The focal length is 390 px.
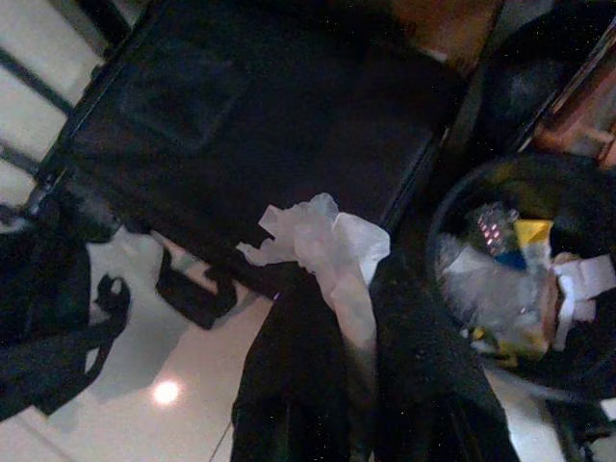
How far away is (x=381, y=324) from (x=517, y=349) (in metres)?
0.50

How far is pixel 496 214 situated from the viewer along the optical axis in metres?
0.51

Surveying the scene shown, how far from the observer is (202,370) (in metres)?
0.62

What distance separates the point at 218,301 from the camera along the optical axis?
62.8cm

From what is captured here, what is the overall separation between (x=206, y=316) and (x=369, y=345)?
597 millimetres

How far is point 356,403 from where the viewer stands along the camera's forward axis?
0.07 metres

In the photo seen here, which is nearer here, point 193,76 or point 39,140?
point 193,76

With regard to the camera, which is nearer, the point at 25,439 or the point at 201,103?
the point at 201,103

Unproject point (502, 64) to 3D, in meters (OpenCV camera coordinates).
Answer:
(0.192, -0.167, 0.390)

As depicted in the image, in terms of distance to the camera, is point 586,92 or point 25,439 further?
point 25,439

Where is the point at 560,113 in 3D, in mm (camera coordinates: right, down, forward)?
(263, -124, 410)

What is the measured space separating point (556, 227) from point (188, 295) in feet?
1.83

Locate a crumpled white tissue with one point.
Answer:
[322, 236]

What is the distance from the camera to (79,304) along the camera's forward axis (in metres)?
0.62

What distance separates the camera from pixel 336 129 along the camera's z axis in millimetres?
430

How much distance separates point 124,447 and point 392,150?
2.003ft

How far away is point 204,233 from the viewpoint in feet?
1.44

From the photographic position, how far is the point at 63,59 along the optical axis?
0.67 m
